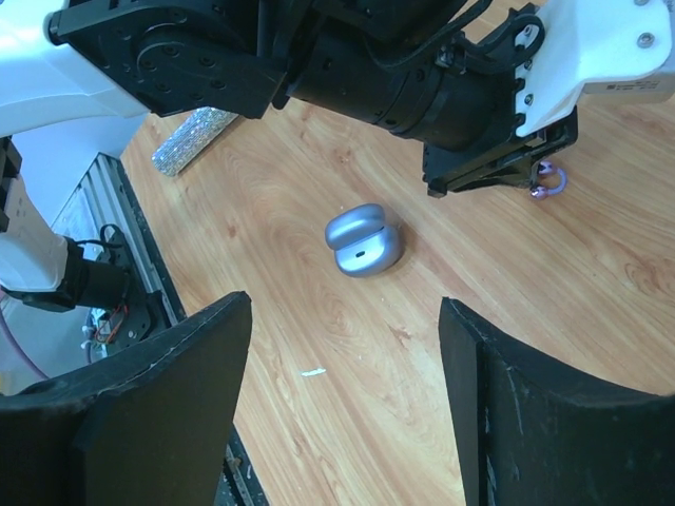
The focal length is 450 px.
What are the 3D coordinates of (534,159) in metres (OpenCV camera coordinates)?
(0.117, -0.055, 0.261)

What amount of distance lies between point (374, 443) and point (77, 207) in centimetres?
71.5

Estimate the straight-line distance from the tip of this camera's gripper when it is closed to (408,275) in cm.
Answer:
24.6

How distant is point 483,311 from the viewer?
34.0 centimetres

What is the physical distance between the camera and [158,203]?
66.8 cm

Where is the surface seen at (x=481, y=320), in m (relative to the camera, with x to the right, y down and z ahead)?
(0.037, 0.017, 0.114)

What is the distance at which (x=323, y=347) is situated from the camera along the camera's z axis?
42.5cm

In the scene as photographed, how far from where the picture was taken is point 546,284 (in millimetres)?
316

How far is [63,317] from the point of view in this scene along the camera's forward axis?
0.759 metres

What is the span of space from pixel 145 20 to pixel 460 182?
0.194 m

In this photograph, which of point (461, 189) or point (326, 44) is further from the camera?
point (461, 189)

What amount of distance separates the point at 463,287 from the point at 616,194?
0.127 meters

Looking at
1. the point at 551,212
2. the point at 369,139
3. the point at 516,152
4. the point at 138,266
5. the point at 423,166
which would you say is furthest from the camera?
the point at 138,266

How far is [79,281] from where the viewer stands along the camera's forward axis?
58.0 centimetres

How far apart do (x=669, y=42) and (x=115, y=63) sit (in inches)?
8.62

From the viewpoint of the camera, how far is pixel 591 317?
29.4 centimetres

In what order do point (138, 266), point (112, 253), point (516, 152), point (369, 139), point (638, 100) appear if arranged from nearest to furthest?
1. point (638, 100)
2. point (516, 152)
3. point (369, 139)
4. point (138, 266)
5. point (112, 253)

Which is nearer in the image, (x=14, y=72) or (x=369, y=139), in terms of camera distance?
(x=14, y=72)

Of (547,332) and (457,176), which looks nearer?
(457,176)

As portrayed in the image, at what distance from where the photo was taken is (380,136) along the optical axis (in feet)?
1.453

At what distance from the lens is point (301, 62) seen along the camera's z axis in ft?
0.670

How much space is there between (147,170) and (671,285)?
68.6 cm

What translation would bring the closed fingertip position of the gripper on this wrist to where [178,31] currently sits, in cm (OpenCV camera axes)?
(-6.2, -10.1, 2.4)

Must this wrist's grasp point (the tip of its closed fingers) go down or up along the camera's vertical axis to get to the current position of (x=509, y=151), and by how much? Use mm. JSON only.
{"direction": "up", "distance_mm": 71}

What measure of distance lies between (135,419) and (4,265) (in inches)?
18.92

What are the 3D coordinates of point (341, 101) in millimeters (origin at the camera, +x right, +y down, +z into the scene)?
(2, -74, 221)

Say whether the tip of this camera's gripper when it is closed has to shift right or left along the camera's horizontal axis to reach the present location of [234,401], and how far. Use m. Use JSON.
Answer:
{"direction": "left", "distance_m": 0.031}
